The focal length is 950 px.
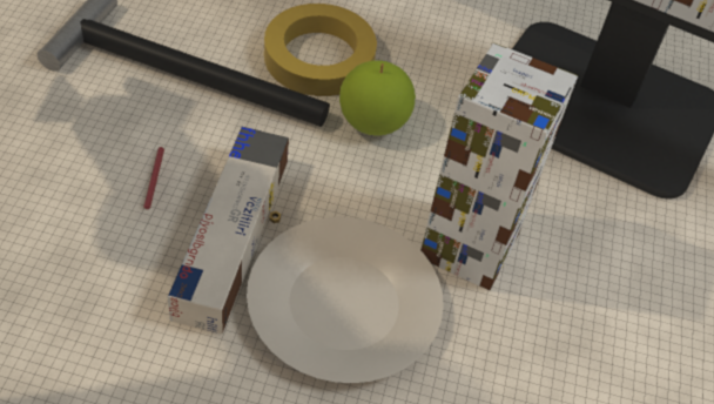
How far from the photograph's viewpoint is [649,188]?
0.91m

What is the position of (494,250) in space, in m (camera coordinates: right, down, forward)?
(0.113, 0.040, 0.789)

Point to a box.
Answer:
(493, 162)

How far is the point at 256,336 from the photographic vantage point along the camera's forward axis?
0.78 meters

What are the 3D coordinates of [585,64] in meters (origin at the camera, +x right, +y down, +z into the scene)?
(0.239, -0.145, 1.011)

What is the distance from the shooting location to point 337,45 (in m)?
1.01

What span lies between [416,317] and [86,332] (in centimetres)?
27.0

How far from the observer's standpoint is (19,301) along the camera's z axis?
0.78 meters

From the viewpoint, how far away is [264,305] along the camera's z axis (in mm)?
785

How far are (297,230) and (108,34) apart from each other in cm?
30.3

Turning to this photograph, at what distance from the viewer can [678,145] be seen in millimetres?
948

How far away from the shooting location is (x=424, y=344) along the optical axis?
0.77 meters

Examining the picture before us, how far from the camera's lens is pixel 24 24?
98.8 cm

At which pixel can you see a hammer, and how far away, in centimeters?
[170,61], 94.2 centimeters
